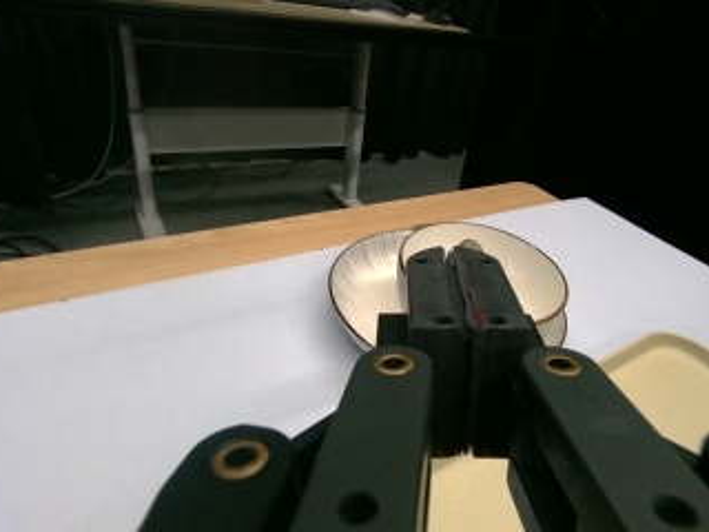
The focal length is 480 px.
Do you think pixel 21,227 or pixel 464,114 is closer to the camera?
Options: pixel 464,114 | pixel 21,227
pixel 21,227
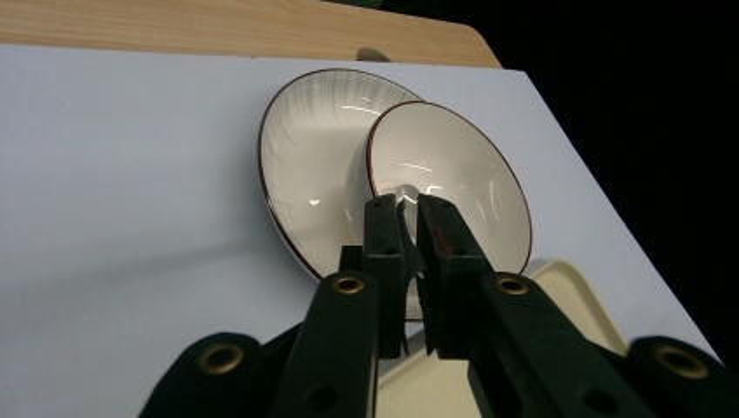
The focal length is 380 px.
Do you think the bowl at pixel 454,169 or pixel 535,155 is closer to the camera?
Options: pixel 535,155 | the bowl at pixel 454,169
the bowl at pixel 454,169
